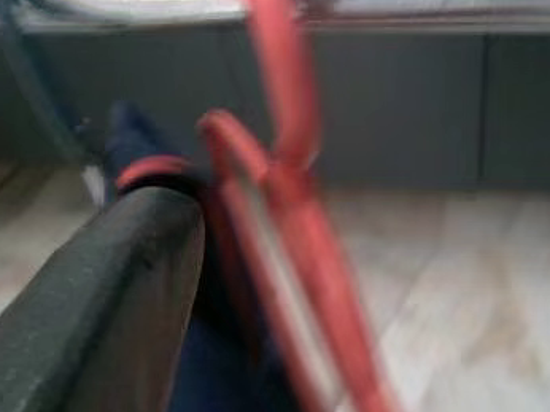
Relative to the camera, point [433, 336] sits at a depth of 102 centimeters.
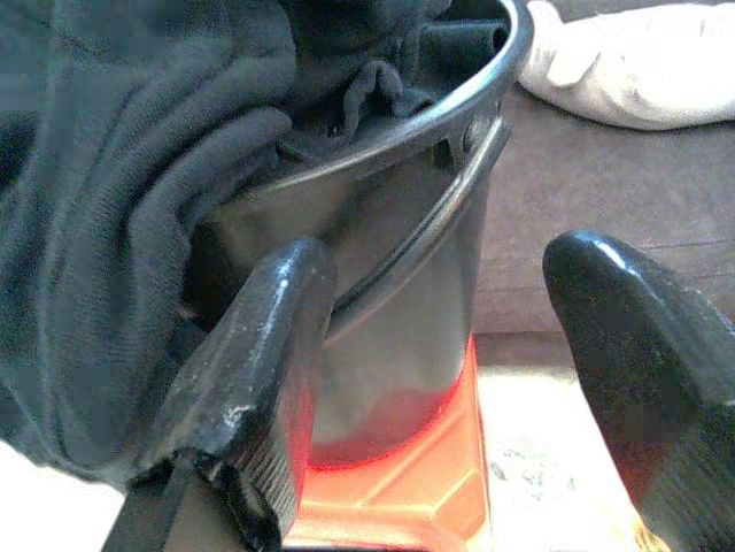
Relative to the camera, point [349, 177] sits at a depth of 13 centimeters.
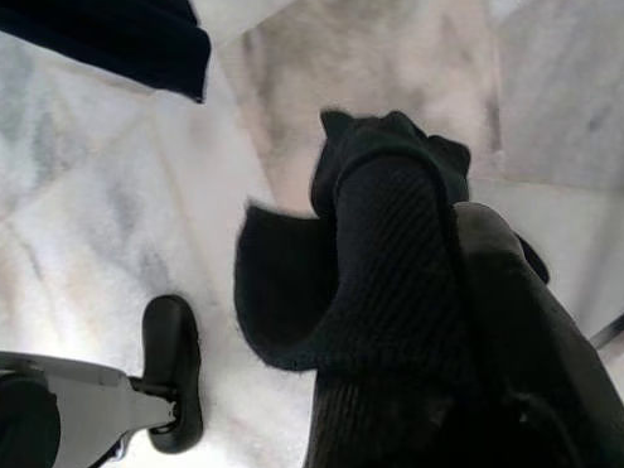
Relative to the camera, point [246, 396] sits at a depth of 65 centimeters.
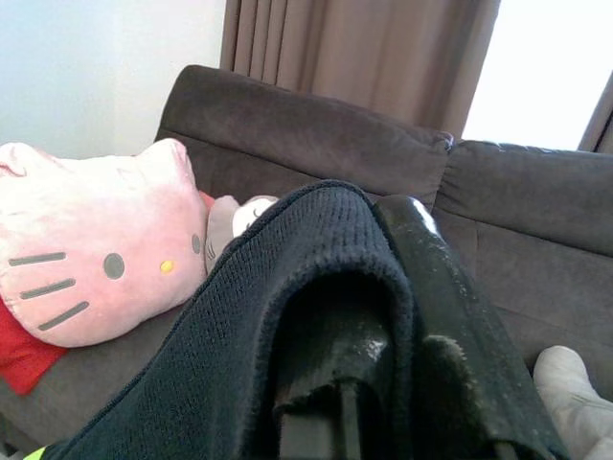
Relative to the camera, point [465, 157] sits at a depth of 92 centimeters.
